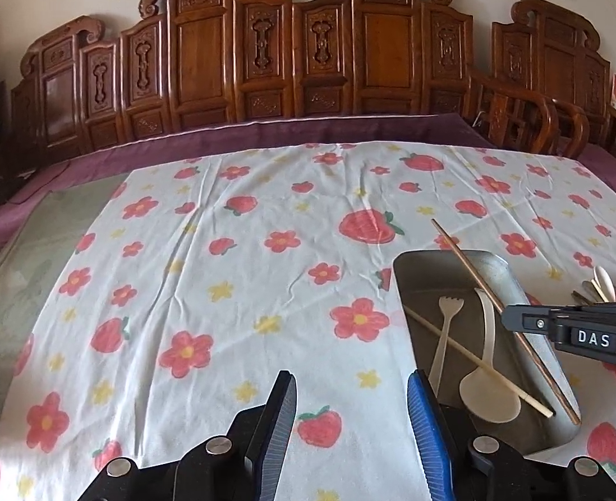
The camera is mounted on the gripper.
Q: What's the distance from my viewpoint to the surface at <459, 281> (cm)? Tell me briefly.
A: Measured from the camera, the surface at <459, 281> is 33.9 centimetres away.
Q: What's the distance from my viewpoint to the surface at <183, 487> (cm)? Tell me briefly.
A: Measured from the camera, the surface at <183, 487> is 6.0 centimetres away.
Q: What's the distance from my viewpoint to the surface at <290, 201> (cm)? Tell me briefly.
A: Measured from the camera, the surface at <290, 201> is 51.2 centimetres away.
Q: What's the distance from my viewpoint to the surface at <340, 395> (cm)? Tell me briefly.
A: Measured from the camera, the surface at <340, 395> is 26.4 centimetres away.
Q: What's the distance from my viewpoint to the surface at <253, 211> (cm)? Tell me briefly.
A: Measured from the camera, the surface at <253, 211> is 49.5 centimetres away.
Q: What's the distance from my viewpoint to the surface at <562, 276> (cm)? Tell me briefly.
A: Measured from the camera, the surface at <562, 276> is 35.6 centimetres away.
